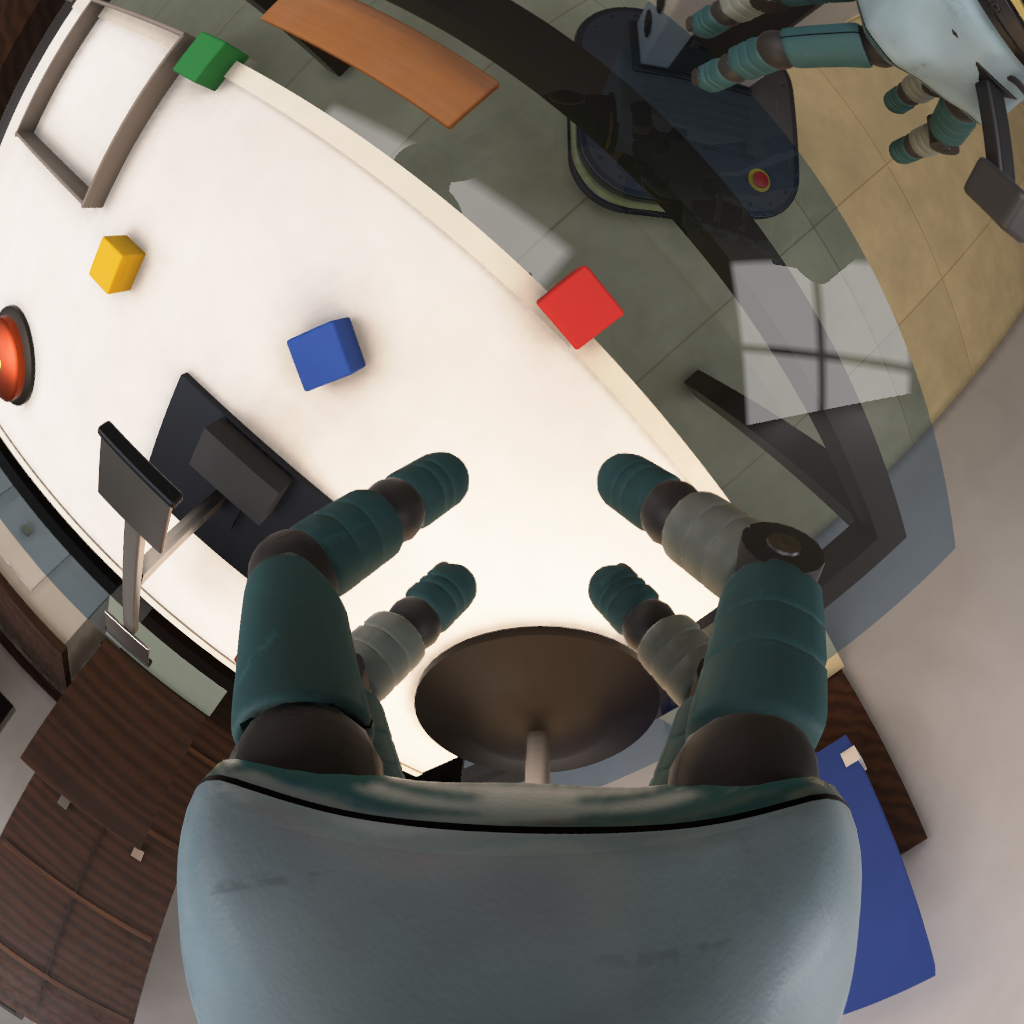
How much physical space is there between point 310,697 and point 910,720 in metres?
1.18

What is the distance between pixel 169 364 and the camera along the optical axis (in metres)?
0.26

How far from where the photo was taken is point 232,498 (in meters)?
0.28

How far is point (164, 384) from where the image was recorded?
0.27 meters

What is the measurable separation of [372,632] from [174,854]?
182.5cm

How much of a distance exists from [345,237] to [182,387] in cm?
17.3

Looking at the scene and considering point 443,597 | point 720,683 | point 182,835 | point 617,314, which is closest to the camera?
point 182,835

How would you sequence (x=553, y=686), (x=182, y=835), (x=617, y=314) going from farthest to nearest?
(x=553, y=686) > (x=617, y=314) > (x=182, y=835)

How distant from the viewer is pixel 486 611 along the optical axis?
1.197 feet

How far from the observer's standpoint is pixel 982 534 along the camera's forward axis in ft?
2.20

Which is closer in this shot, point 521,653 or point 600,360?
point 600,360

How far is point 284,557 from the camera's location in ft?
0.23

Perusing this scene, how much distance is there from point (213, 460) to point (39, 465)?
35.6cm

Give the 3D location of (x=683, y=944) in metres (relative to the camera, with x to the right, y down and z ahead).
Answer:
(0.012, 0.030, 0.018)

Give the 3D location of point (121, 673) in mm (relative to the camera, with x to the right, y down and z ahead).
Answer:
(-1151, 476, 863)

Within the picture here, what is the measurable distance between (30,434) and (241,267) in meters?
0.40

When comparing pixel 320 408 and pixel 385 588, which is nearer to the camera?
pixel 320 408

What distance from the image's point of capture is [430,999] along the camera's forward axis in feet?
0.05

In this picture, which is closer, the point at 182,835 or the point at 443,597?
the point at 182,835

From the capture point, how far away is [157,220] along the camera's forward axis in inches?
7.96

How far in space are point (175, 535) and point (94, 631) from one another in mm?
1922

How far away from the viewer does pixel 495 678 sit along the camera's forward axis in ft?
1.25

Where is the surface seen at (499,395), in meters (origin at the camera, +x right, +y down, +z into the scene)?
(-0.008, -0.075, 0.276)
